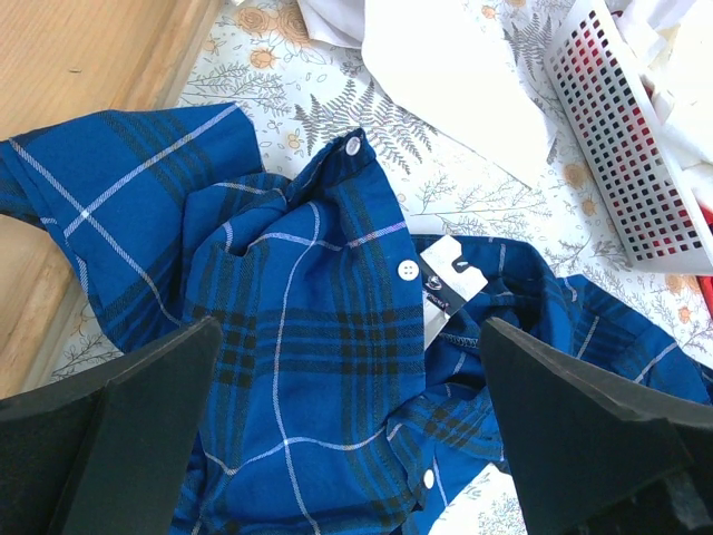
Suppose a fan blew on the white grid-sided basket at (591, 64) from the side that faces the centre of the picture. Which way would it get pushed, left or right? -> Right.
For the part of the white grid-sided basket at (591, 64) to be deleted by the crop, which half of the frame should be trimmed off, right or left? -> Right.
